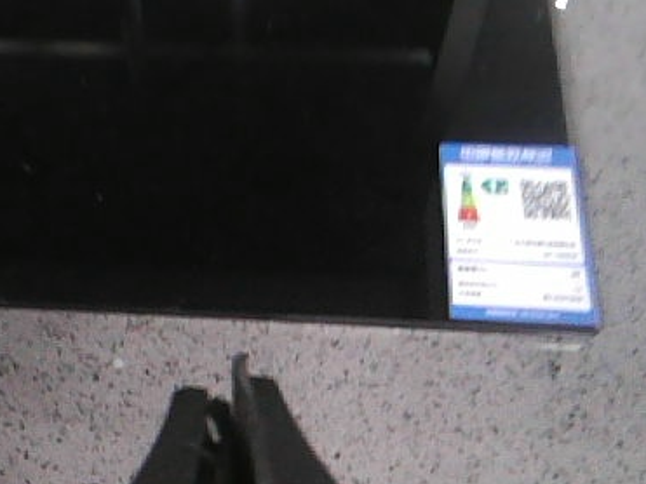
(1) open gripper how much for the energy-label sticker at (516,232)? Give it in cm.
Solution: approx. 5 cm
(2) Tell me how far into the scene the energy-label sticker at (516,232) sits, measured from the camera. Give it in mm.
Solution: approx. 292 mm
